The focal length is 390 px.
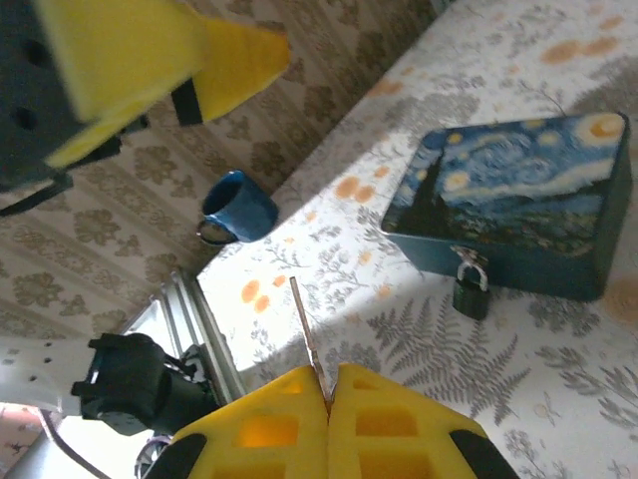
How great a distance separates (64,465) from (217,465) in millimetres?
715

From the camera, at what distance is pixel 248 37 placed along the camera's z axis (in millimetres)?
196

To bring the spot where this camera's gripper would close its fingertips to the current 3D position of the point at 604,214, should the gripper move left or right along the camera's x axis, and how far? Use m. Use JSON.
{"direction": "right", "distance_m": 0.186}

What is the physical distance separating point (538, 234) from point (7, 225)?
2.272ft

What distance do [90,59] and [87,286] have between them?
0.683m

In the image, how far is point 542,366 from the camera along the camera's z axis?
0.291m

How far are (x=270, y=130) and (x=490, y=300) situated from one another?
0.506 meters

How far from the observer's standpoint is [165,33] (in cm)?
10.2

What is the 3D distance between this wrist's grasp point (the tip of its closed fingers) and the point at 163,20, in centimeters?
10.3

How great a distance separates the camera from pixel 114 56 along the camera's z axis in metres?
0.097

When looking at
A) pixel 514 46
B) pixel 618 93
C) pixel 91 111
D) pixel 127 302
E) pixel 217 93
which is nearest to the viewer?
pixel 91 111

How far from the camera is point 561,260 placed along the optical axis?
0.257 m

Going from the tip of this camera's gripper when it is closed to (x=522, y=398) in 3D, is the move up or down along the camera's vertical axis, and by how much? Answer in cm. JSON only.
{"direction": "down", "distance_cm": 8.3}

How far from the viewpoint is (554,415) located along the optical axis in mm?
270

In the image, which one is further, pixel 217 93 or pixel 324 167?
pixel 324 167

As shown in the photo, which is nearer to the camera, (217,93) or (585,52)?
(217,93)

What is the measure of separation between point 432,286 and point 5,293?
2.141 feet

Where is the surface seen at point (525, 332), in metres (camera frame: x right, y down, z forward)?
(0.164, 0.075, 0.311)

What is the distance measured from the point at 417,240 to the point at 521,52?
1.122 ft

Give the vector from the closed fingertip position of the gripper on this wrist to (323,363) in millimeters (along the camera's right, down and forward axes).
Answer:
(0, 96, 319)

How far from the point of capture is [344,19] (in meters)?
0.687

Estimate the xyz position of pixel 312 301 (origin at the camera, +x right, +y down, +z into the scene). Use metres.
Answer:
(-0.011, 0.076, 0.474)

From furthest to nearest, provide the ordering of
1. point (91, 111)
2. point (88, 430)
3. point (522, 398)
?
point (88, 430), point (522, 398), point (91, 111)

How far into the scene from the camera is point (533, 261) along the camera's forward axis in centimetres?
27.6

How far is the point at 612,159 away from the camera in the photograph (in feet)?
0.879

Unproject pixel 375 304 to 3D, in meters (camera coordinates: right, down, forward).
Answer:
(0.057, 0.070, 0.415)

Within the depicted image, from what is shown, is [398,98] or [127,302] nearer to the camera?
[398,98]
